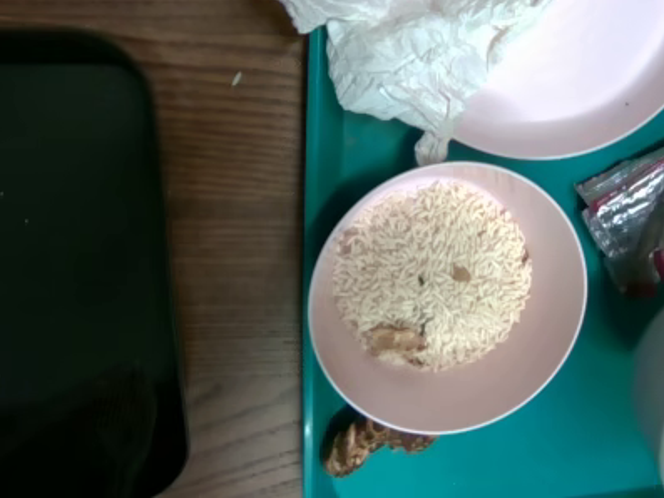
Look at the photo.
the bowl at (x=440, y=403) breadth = 120mm
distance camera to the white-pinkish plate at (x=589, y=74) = 264mm
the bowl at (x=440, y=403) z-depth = 247mm
